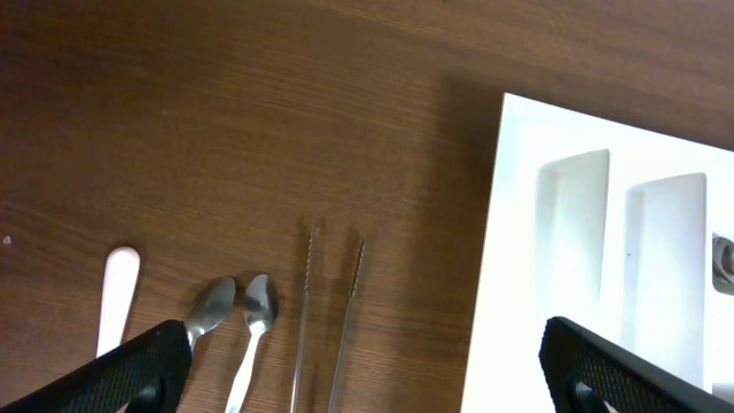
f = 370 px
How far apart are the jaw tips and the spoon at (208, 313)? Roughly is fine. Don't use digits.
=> Twenty-one centimetres
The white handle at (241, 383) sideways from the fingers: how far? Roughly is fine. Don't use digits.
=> Left: nine centimetres
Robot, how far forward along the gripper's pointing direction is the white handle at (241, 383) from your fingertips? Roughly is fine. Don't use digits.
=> Eleven centimetres
